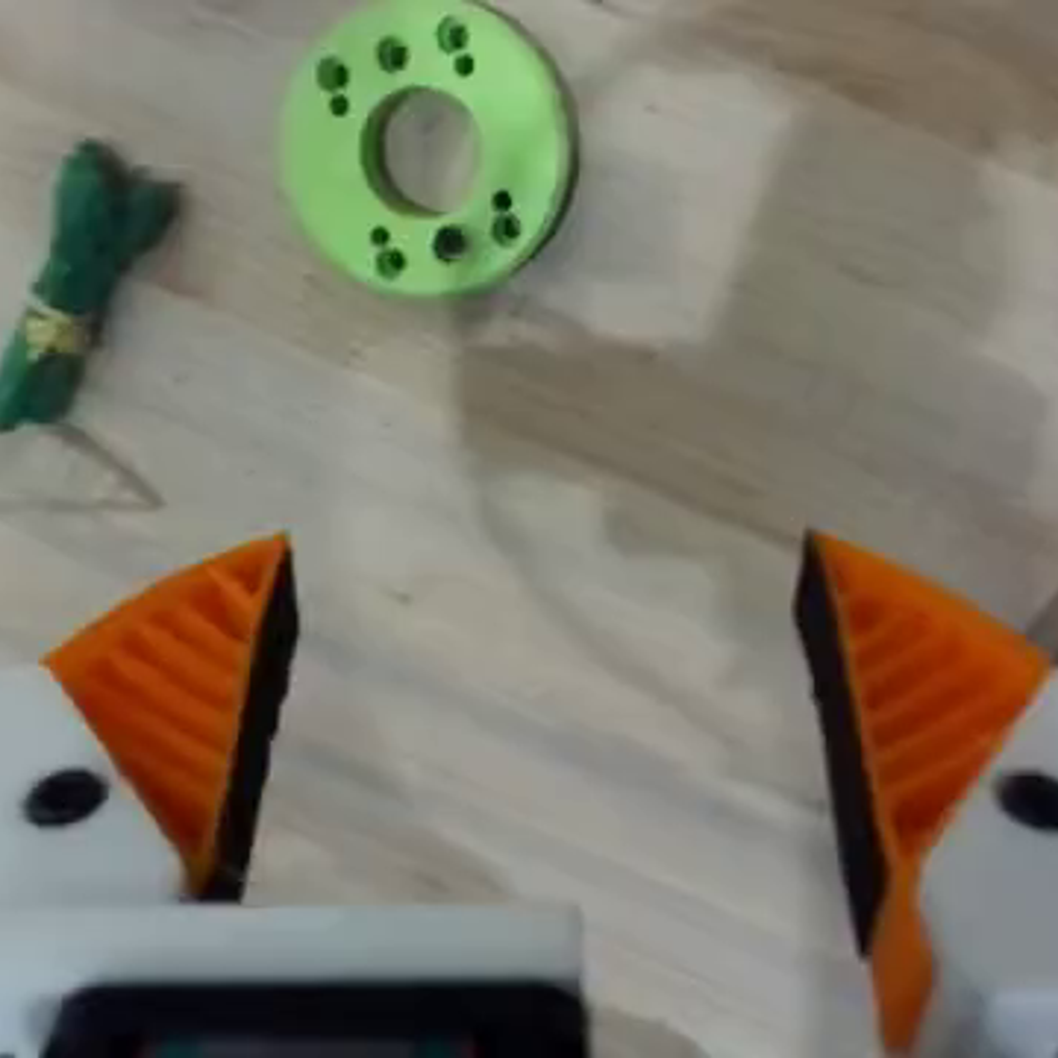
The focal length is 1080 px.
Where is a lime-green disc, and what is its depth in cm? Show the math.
Pixel: (374, 230)
Endpoints: (283, 148), (574, 148)
Size in pixels = 574 - 283 = 291 px
Real size ≈ 8.9 cm
Distance = focal length · real size / size in pixels = 1080 · 8.9 / 291 = 33.0 cm
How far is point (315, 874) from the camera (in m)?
0.444
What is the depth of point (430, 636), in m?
0.400
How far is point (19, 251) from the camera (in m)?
0.375
